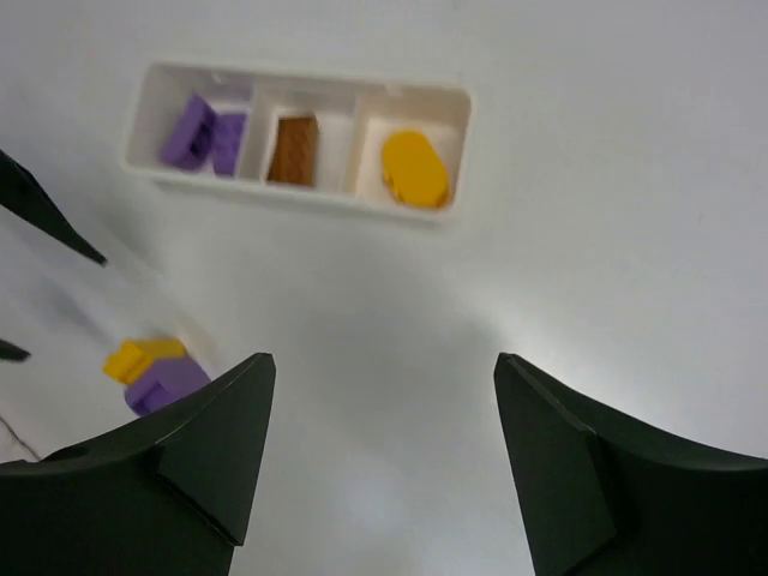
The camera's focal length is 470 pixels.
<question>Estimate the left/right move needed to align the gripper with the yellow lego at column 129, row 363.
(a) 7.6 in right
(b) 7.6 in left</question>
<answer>(b) 7.6 in left</answer>
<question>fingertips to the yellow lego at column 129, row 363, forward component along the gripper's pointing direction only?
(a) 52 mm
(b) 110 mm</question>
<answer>(b) 110 mm</answer>
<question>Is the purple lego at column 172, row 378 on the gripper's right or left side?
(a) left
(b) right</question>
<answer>(a) left</answer>
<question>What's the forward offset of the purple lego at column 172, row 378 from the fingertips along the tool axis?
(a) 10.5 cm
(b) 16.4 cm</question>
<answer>(a) 10.5 cm</answer>
